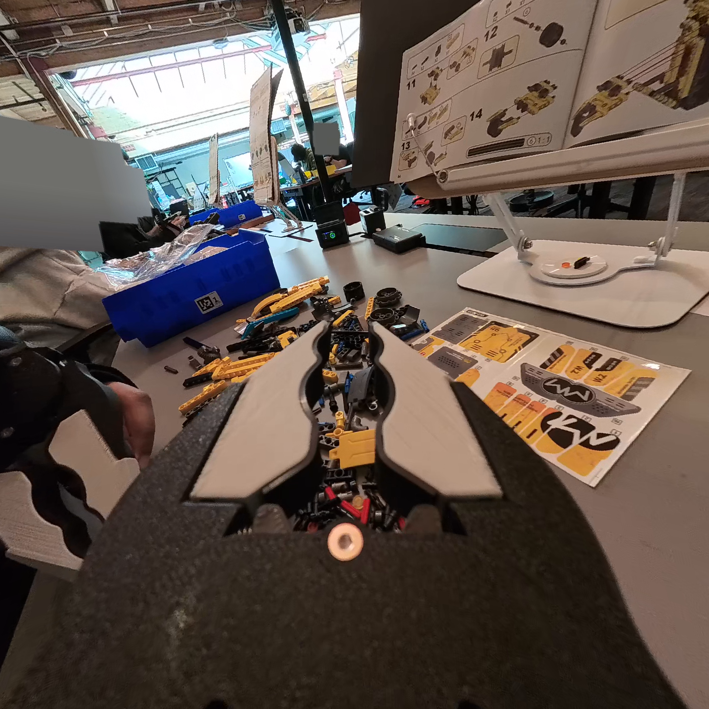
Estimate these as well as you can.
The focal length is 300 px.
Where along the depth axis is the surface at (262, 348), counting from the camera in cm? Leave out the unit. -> 40.4
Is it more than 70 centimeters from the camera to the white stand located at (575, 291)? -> no
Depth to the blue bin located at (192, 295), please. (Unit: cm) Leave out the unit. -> 51.9
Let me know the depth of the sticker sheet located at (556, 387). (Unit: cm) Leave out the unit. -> 22.9
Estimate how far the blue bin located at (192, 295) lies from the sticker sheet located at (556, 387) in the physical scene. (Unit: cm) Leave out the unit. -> 54.1
